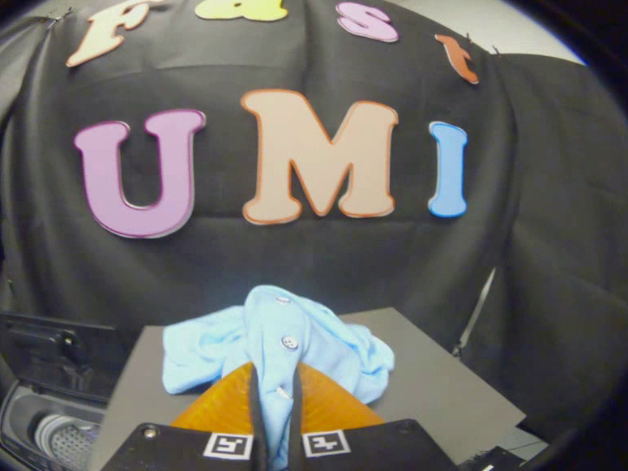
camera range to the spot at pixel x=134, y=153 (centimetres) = 43.1
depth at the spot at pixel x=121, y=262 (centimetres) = 48.7
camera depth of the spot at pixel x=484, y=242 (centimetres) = 77.0
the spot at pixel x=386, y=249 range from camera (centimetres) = 63.9
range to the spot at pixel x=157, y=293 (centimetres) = 52.3
